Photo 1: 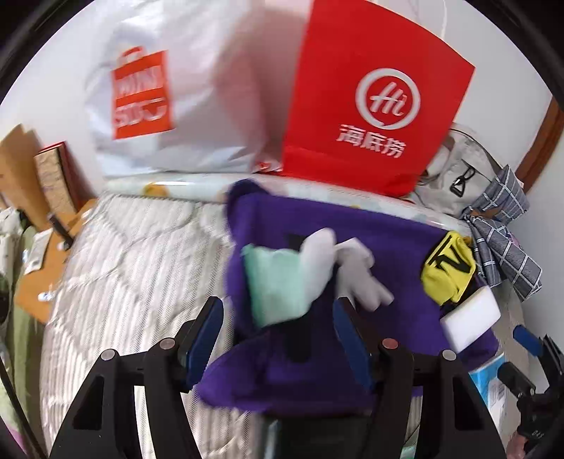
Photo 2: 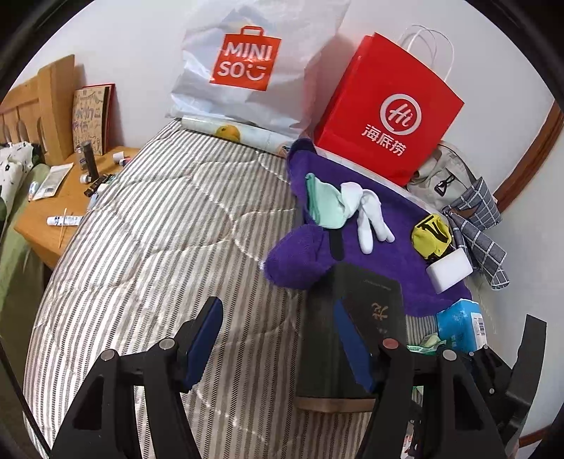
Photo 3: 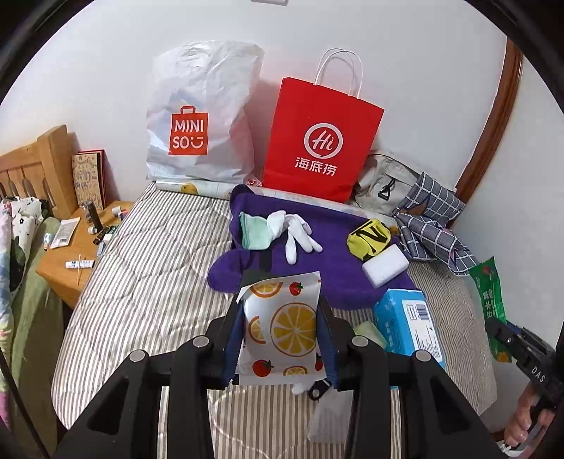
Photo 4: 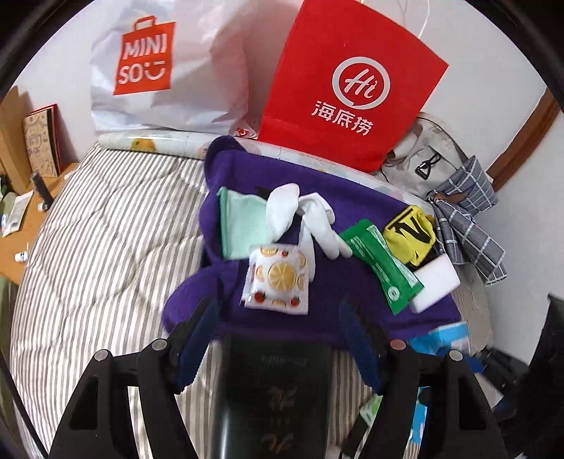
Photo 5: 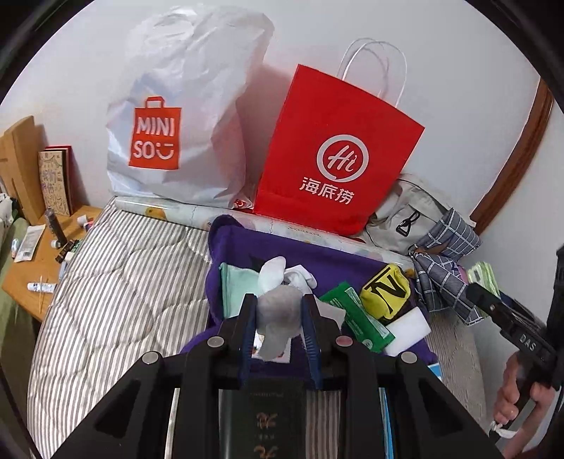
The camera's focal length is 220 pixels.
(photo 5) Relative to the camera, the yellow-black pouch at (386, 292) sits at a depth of 32.6 cm.
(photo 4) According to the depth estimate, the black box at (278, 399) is 10.9 cm from the camera.
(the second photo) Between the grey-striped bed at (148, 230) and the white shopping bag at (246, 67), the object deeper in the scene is the white shopping bag.
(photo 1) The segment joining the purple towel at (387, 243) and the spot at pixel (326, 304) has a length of 12.2 cm.
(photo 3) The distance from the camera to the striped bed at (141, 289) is 28.0 cm.
